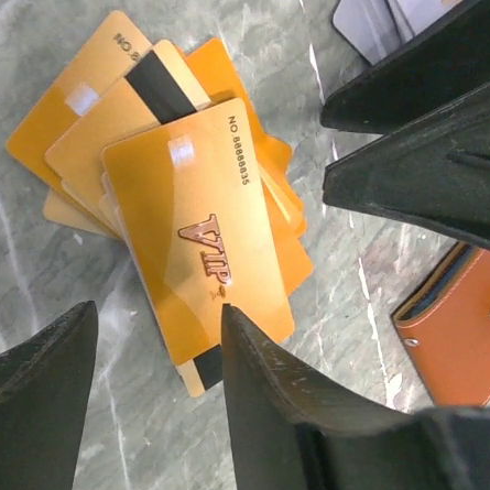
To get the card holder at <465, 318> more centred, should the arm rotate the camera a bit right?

yes

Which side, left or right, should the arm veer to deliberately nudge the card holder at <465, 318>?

right

